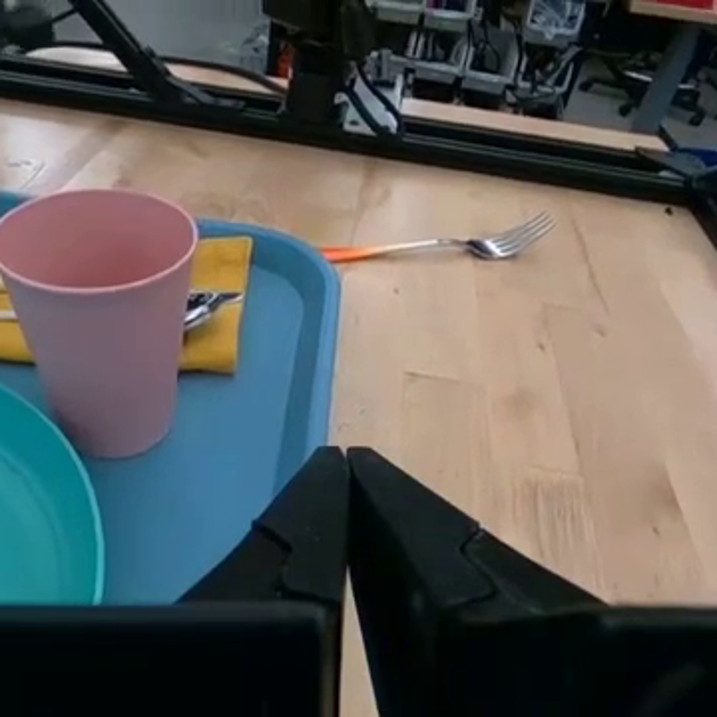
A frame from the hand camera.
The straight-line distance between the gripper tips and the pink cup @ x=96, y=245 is 225 millimeters.
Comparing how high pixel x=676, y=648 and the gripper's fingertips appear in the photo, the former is lower.
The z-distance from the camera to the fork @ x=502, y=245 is 504 millimeters.
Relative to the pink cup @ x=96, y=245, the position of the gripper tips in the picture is lower.
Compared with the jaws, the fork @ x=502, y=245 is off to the right.
